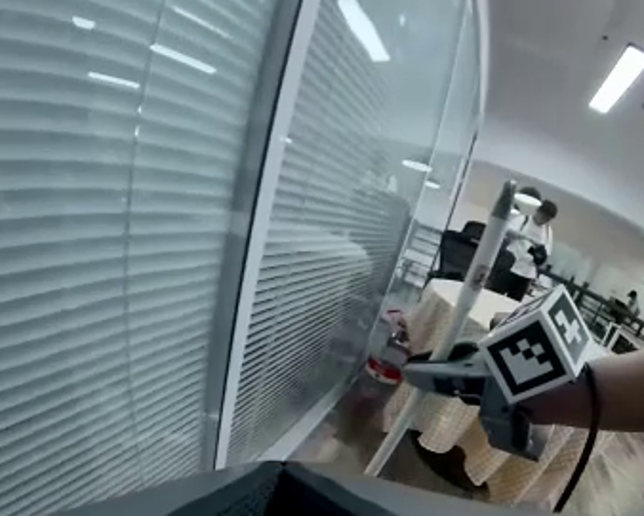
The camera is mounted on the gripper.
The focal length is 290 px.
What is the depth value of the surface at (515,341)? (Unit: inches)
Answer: 8.7 inches.
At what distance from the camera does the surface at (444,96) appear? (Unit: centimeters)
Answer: The surface at (444,96) sits about 125.3 centimeters away.
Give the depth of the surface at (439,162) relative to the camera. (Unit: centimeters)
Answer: The depth is 155.5 centimeters.
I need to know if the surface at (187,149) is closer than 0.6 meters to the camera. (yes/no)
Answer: yes
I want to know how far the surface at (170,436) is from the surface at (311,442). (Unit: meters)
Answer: Close to 0.880 meters.
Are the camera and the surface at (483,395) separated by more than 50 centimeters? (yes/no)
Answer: no
